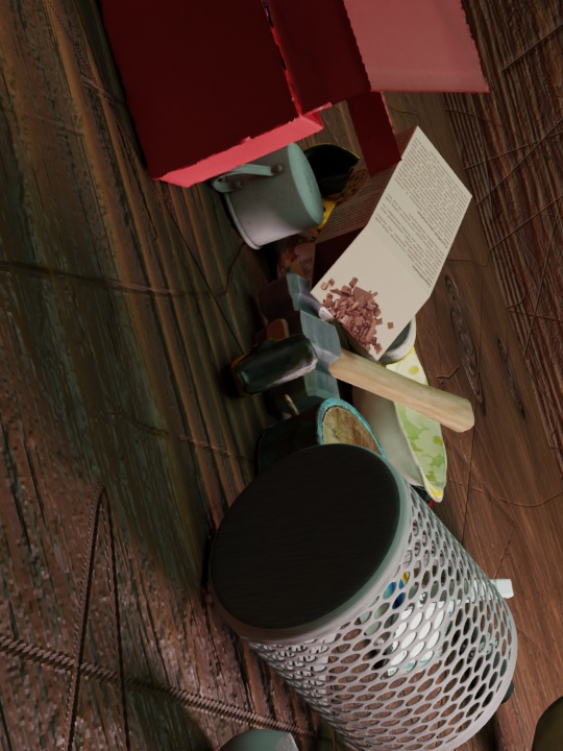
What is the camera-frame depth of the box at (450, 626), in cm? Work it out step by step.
Edge pixels: (373, 628), (515, 628)
Real span parallel to the image plane: about 13.9 cm
Span in pixels = 515 - 373 = 142 px
Focal length: about 960 px
Depth = focal length * real span / span in pixels = 960 * 13.9 / 142 = 94.0 cm
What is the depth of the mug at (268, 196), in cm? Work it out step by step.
Edge pixels: (230, 218), (316, 179)
Real span parallel to the image plane: about 8.5 cm
Span in pixels = sqrt((316 - 230)^2 + (218 - 179)^2) = 94 px
Depth = focal length * real span / span in pixels = 960 * 8.5 / 94 = 86.8 cm
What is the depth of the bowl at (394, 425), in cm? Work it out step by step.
Edge pixels: (369, 393), (437, 503)
Real span parallel to the image plane: about 14.5 cm
Span in pixels = sqrt((437 - 369)^2 + (503 - 393)^2) = 129 px
Depth = focal length * real span / span in pixels = 960 * 14.5 / 129 = 107.9 cm
